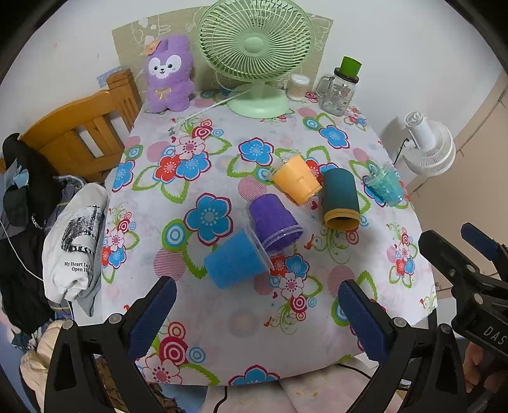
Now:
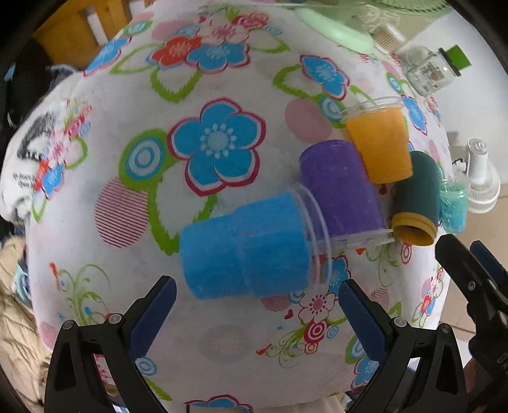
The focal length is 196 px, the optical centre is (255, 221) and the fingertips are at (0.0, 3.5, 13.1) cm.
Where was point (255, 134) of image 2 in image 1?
[226, 208]
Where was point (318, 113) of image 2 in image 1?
[257, 181]
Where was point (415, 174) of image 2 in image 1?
[325, 186]
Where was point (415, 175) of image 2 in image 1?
[325, 187]
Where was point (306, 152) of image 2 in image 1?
[250, 207]
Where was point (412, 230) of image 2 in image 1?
[341, 220]
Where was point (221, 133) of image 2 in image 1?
[210, 212]
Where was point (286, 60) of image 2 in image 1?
[231, 154]
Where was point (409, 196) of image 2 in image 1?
[327, 200]
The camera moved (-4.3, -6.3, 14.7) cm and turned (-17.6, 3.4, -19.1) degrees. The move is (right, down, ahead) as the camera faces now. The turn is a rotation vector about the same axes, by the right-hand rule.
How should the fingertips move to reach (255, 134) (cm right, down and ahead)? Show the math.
In image 1: (226, 208)
Lens distortion: small
Corrected for the turn = (226, 208) rotated by (17.6, -3.4, 19.1) degrees = (228, 133)
Disparity in x = 228 - 255 = -27 px
Pixels from centre = 228 - 255 = -27 px
Depth = (focal length * move right - pixels from centre * move ahead) / disparity = (196 * (-4.3) - (-27) * 14.7) / (-27) = (-842.8 - (-396.9)) / (-27) = -445.9 / (-27) = 16.5 cm
Right of the camera ≈ -0.1 cm
Down from the camera ≈ -7.9 cm
From the fingertips = (right, down, depth) - fingertips = (-0.1, -7.9, 16.5) - (0.0, 3.5, 13.1) = (-0.1, -11.4, 3.4) cm
Between the fingers? no
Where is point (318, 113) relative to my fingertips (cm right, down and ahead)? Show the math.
In image 1: (257, 181)
Lens distortion: too large to triangulate
Depth ≈ 18.1 cm
Right of the camera ≈ 6.8 cm
Down from the camera ≈ -11.7 cm
From the fingertips = (right, down, depth) - fingertips = (6.8, -11.7, 18.1) - (0.0, 3.5, 13.1) = (6.8, -15.2, 5.0) cm
Between the fingers? no
